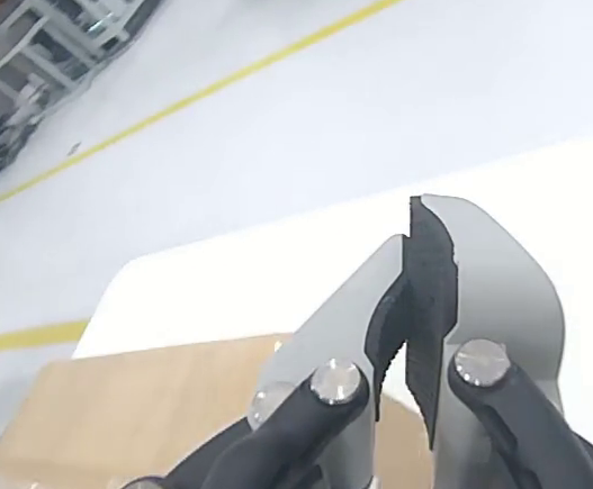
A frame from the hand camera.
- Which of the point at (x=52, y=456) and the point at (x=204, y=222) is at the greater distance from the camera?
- the point at (x=204, y=222)
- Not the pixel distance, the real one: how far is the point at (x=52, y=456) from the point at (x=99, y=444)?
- around 5 centimeters
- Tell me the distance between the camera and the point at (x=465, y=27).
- around 196 centimeters
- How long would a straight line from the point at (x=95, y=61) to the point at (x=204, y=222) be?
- around 359 centimeters
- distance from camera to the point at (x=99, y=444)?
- around 40 centimeters
